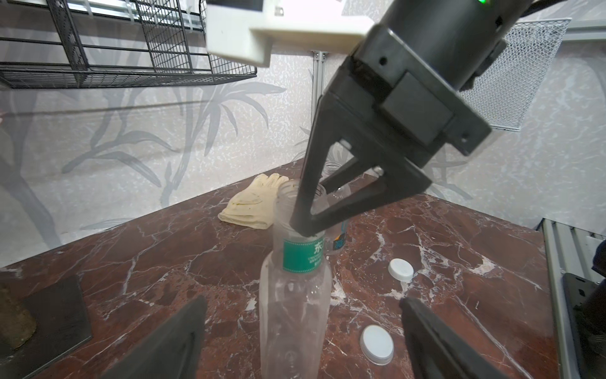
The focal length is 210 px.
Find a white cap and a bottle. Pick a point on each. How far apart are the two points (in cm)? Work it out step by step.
White cap: at (375, 340), depth ~ 27.4 cm
Bottle: at (295, 282), depth ~ 15.8 cm
Difference in the image plane ~ 15.5 cm
Depth difference = 27.4 - 15.8 = 11.6 cm
Straight-line distance = sqrt(difference in the image plane**2 + depth difference**2) = sqrt(15.5**2 + 11.6**2) = 19.4 cm
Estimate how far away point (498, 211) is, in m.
0.59
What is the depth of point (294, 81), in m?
0.78
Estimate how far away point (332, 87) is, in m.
0.10
